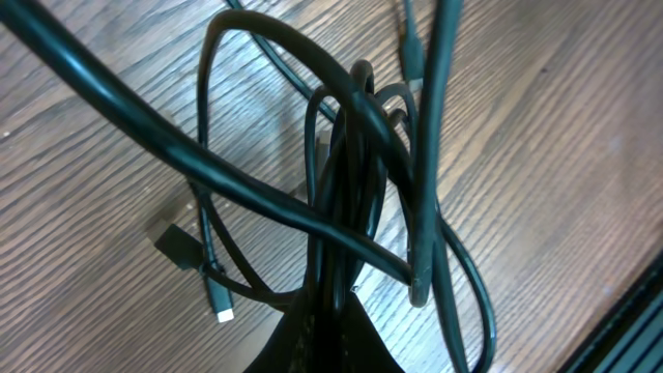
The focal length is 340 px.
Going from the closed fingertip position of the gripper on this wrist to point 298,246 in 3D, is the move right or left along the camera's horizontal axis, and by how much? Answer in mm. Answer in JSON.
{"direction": "left", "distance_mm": 19}

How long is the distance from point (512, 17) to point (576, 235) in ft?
0.557

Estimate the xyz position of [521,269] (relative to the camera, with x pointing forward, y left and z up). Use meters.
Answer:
(0.247, -0.140, -0.061)

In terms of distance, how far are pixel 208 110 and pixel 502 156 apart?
0.193 m

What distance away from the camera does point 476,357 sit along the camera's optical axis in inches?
9.61

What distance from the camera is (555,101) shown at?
240mm

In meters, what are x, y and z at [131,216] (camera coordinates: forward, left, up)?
(0.176, 0.106, -0.015)

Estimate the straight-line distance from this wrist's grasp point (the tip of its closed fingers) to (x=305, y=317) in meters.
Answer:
0.022

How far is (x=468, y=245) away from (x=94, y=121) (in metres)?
0.235

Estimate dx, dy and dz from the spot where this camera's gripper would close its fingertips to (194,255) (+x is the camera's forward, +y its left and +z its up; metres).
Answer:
(0.088, 0.075, -0.004)

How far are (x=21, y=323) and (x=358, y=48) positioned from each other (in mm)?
230

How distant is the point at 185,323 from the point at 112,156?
99 mm

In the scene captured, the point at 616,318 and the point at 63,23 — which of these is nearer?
the point at 63,23

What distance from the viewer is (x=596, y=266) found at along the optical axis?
0.267 m

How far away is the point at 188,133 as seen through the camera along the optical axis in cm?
18.0

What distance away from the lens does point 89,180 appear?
0.169 meters

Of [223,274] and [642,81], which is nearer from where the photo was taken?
[223,274]

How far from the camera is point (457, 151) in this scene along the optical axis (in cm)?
22.3

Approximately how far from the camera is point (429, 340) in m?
0.232

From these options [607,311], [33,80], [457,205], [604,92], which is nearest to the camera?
[33,80]

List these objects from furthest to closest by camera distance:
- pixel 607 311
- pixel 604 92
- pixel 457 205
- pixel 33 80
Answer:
pixel 607 311 > pixel 604 92 > pixel 457 205 > pixel 33 80

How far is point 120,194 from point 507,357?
0.283m

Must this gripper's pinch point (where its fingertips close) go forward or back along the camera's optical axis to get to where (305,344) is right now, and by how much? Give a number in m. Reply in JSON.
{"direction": "back", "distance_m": 0.031}

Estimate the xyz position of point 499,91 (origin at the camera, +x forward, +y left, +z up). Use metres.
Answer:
(0.227, -0.113, 0.065)

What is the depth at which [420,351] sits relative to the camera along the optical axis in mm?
231

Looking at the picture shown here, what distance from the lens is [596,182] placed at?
0.258 meters
